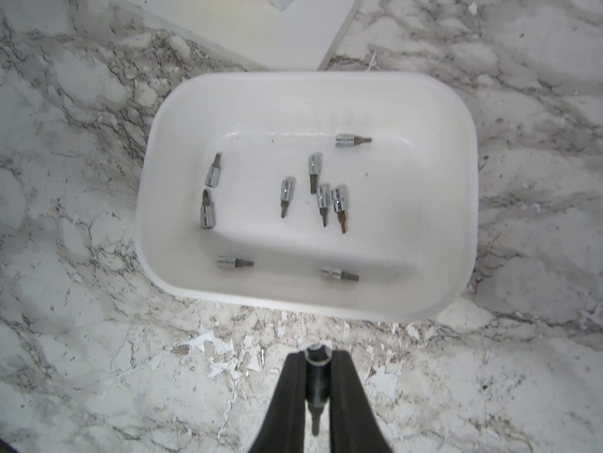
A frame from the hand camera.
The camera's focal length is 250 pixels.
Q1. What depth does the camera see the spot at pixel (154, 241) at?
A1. 0.210m.

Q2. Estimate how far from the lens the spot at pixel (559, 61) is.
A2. Estimated at 0.225m.

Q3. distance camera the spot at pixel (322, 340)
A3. It's about 0.227m away.

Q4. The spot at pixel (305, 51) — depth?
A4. Approximately 0.250m.

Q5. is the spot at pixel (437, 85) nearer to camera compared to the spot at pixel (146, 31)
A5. yes

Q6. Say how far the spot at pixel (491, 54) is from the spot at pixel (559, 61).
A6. Best guess: 0.060m.

